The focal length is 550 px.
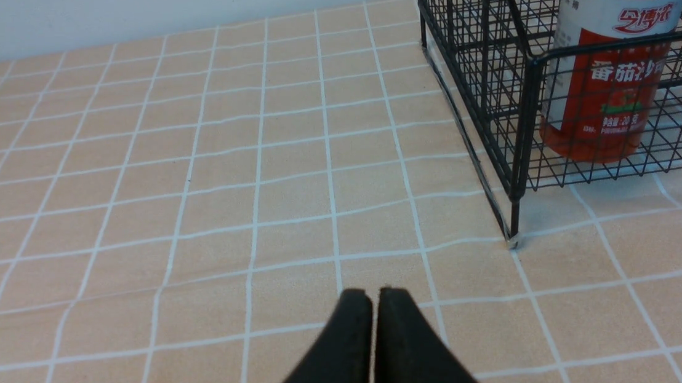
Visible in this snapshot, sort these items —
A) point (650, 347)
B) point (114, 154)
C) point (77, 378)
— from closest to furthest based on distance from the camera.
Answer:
1. point (650, 347)
2. point (77, 378)
3. point (114, 154)

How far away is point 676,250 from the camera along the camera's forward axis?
0.28 meters

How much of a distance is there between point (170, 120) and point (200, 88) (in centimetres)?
4.6

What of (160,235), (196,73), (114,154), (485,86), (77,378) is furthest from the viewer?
(196,73)

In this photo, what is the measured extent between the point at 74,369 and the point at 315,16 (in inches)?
15.22

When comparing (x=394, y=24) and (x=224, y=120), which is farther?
(x=394, y=24)

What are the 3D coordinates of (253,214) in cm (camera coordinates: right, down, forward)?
(-5.4, 1.4, 34.6)

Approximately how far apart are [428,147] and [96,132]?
25.6cm

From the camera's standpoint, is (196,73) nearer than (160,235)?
No

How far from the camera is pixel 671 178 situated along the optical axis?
32.1 cm

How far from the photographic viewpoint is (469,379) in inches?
3.17

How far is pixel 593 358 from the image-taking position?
0.808ft

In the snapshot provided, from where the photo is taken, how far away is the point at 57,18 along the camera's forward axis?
1.774 feet

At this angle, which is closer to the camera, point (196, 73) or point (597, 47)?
point (597, 47)

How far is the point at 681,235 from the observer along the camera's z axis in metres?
0.29

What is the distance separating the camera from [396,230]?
320 mm

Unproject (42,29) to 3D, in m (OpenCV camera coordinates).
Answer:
(-0.285, -0.155, 0.545)

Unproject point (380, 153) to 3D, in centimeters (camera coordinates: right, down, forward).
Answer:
(2.7, -2.6, 37.5)

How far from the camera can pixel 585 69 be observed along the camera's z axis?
0.796 feet

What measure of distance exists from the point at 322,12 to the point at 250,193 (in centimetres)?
26.2

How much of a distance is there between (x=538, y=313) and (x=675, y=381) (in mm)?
62

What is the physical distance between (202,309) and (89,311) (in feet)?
0.20

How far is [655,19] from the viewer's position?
8.90 inches
